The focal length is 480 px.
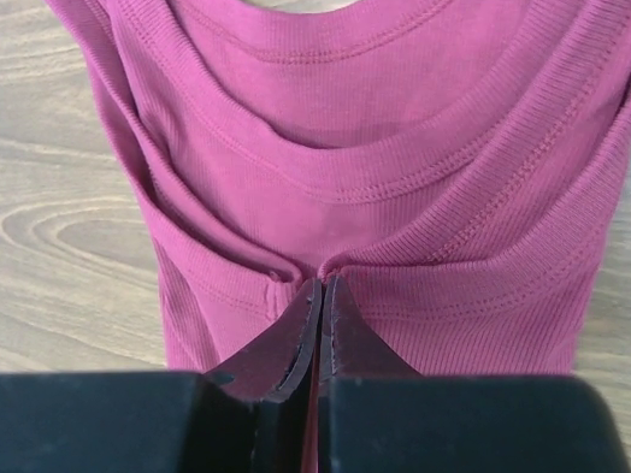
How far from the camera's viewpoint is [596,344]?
0.151 m

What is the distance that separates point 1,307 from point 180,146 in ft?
0.682

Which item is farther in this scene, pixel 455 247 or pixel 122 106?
pixel 122 106

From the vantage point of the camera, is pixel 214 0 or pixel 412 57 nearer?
pixel 412 57

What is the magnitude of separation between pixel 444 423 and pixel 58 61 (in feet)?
0.932

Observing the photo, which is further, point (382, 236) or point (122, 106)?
point (122, 106)

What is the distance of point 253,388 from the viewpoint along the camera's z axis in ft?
0.228

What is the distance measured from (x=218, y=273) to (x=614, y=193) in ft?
0.506

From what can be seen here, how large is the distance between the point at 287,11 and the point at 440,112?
0.074 m

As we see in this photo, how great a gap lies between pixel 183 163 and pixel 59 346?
0.547 feet

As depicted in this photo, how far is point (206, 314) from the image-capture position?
226mm

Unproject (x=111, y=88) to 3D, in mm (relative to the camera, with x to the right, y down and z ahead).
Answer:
(-95, -69, 225)

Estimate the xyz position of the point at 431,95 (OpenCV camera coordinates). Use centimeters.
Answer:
(4.0, -4.9, 16.1)

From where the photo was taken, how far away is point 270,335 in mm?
98

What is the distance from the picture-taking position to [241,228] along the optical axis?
21.2 centimetres

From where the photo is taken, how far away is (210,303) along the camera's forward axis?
0.221 m

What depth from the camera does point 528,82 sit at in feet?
0.465

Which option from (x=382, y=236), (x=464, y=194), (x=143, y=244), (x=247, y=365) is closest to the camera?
(x=247, y=365)

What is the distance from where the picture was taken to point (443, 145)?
0.159 meters

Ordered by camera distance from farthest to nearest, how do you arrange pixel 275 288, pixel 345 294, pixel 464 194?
pixel 275 288, pixel 464 194, pixel 345 294

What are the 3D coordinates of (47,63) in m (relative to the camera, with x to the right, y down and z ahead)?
(-0.143, -0.093, 0.258)

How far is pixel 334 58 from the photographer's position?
6.79 inches

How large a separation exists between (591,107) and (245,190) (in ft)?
0.440
